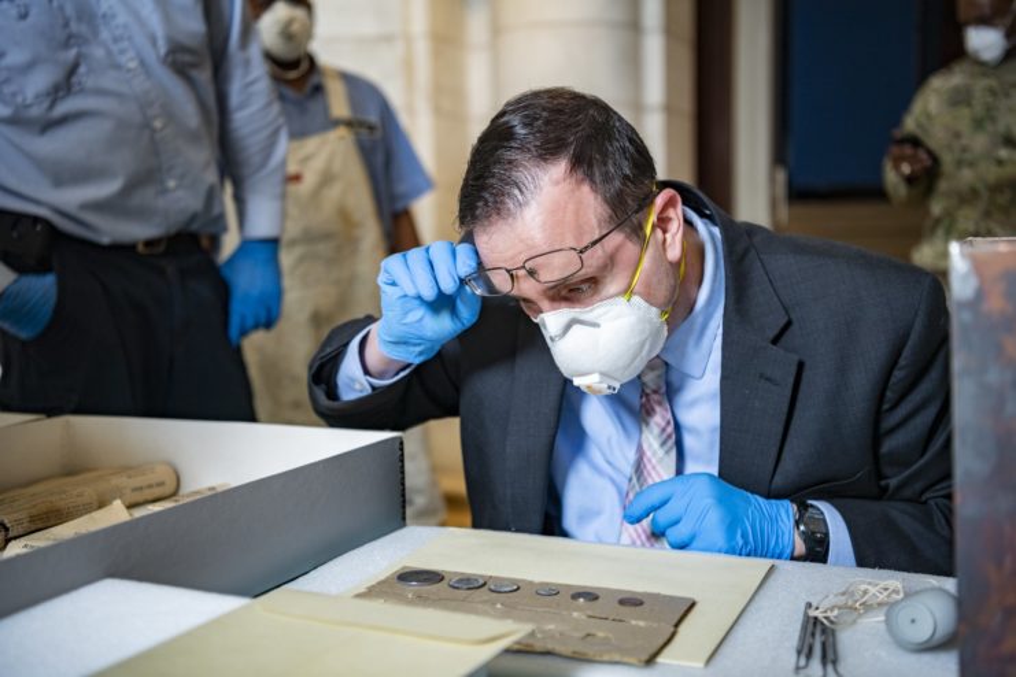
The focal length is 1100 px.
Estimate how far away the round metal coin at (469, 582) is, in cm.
91.7
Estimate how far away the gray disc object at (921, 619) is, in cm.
75.8
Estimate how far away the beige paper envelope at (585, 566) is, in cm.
96.8
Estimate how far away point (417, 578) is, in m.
0.94
